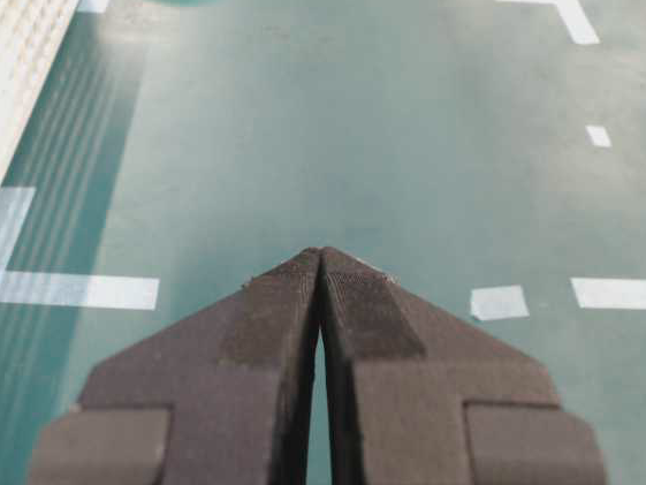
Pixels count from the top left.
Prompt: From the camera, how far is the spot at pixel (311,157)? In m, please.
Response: 0.399 m

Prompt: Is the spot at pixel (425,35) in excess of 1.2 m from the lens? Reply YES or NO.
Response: NO

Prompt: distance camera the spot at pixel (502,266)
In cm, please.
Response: 35.6 cm

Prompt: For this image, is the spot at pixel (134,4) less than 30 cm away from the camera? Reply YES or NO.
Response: NO

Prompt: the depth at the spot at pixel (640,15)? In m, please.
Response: 0.547 m

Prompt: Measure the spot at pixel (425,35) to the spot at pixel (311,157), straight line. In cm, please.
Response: 15.8 cm

